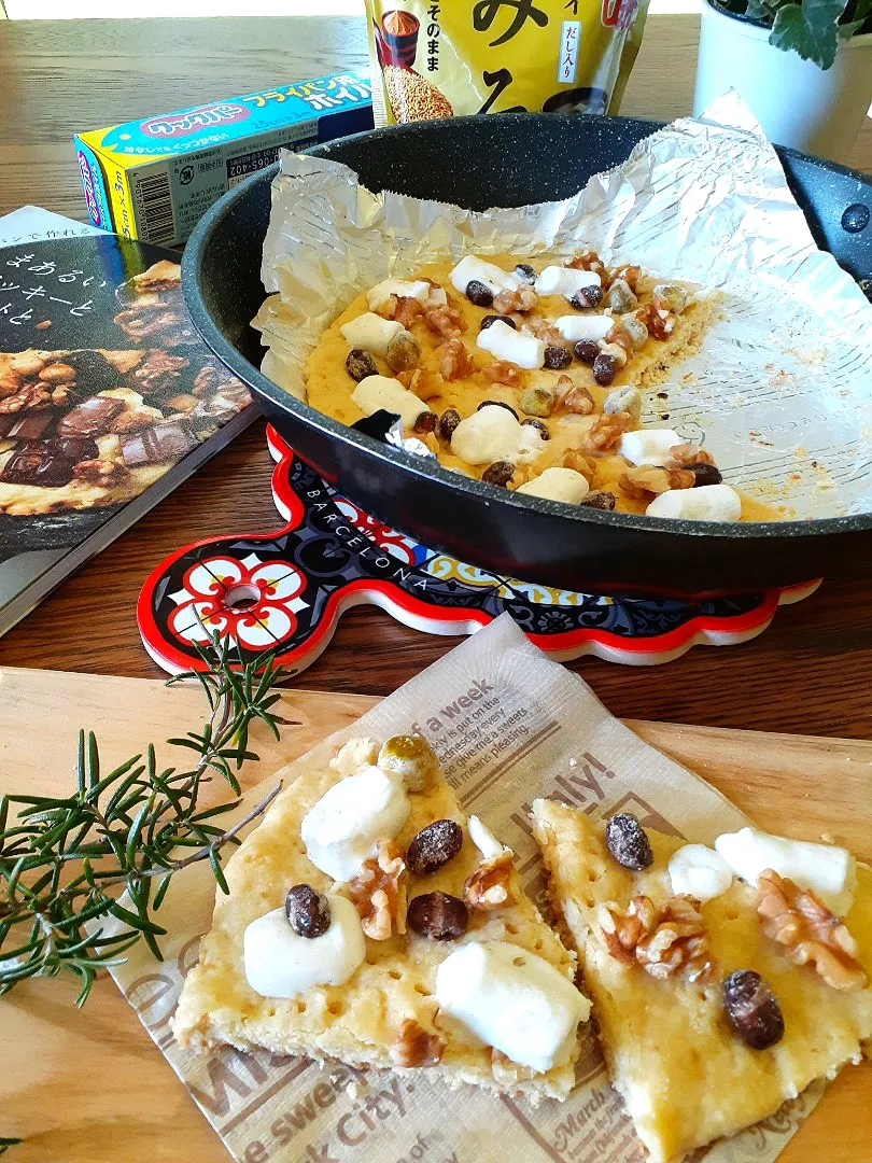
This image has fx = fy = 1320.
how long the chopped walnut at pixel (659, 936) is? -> 2.7 centimetres.
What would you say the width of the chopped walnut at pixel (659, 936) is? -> 1.8 centimetres.
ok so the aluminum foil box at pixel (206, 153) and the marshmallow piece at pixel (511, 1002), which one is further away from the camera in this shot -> The aluminum foil box.
